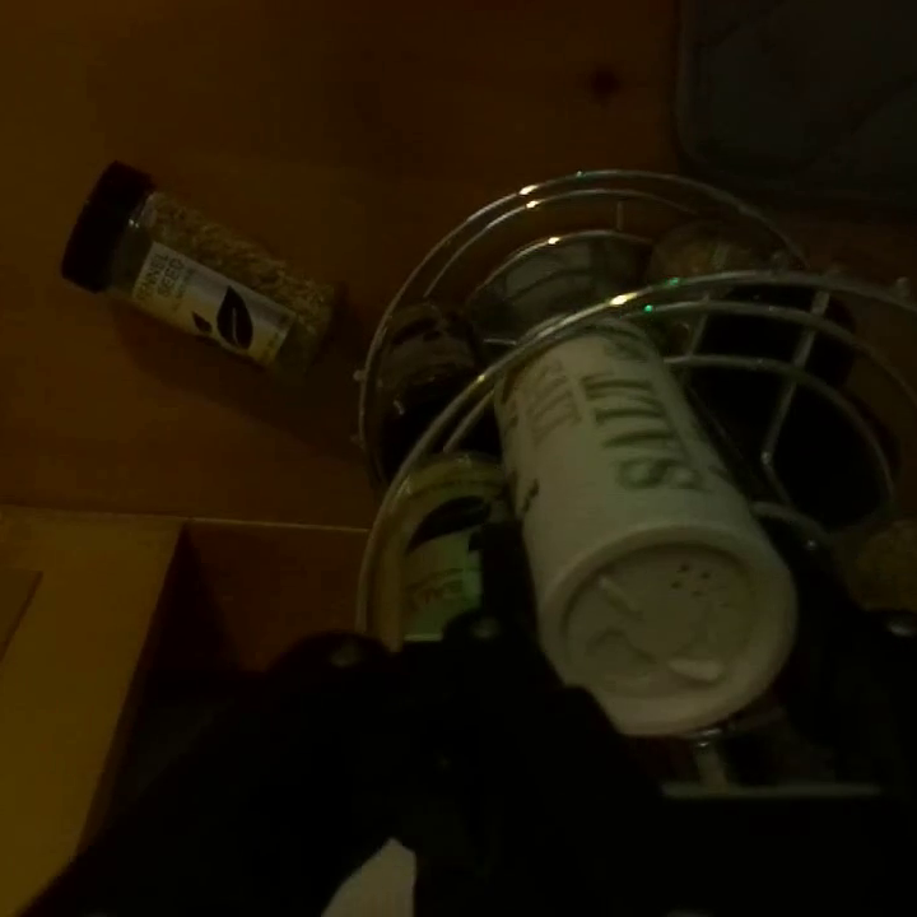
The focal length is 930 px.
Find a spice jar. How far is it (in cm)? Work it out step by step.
Position in the image: (154, 256)
Opposite edges: (81, 215), (326, 330)
Size in pixels = sqrt((326 - 81)^2 + (330 - 215)^2) = 271 px
Actual size: about 8.7 cm
Distance = focal length * actual size / size in pixels = 930 * 8.7 / 271 = 29.9 cm
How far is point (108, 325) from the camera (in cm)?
36.3
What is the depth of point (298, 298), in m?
0.329
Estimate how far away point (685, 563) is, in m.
0.144
